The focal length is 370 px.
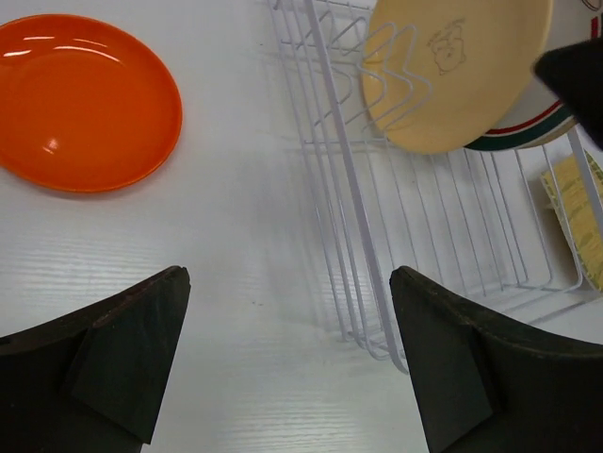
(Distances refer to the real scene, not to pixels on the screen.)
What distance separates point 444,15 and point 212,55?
0.220 m

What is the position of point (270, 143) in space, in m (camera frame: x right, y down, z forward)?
(-0.033, -0.087, 0.366)

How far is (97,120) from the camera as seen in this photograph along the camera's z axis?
0.976 feet

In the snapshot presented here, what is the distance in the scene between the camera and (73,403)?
0.246ft

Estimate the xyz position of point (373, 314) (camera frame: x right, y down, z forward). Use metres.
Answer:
(0.070, 0.084, 0.375)

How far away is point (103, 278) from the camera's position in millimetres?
280

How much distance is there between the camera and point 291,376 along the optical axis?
32.6cm

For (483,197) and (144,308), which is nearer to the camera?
(144,308)

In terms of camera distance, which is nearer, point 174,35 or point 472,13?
point 472,13

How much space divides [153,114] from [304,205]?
15.9 centimetres

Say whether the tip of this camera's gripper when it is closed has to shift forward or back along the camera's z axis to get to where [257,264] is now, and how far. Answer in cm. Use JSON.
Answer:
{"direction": "forward", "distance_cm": 18.4}

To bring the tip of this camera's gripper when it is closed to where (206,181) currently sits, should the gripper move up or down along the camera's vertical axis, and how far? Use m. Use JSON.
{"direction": "up", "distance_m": 0.061}

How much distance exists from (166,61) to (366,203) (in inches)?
9.50

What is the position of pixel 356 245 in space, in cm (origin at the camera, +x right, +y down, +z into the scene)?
(5.4, 1.5, 38.3)

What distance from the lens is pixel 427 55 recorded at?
34.9 cm

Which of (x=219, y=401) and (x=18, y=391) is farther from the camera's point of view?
(x=219, y=401)

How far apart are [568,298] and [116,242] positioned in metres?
0.573

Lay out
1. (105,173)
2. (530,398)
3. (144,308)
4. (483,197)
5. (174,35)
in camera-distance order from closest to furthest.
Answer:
1. (530,398)
2. (144,308)
3. (105,173)
4. (174,35)
5. (483,197)

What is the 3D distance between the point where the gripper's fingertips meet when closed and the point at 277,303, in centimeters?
19.2

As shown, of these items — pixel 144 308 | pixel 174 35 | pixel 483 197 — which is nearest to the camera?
pixel 144 308

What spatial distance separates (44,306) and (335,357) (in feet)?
0.791

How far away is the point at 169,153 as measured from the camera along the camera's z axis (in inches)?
12.14

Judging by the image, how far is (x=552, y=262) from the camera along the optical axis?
0.513 metres

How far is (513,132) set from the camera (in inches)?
14.97

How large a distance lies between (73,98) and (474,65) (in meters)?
0.335

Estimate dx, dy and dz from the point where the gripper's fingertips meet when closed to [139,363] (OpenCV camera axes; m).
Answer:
(-0.041, 0.022, -0.044)

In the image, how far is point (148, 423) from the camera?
111 millimetres
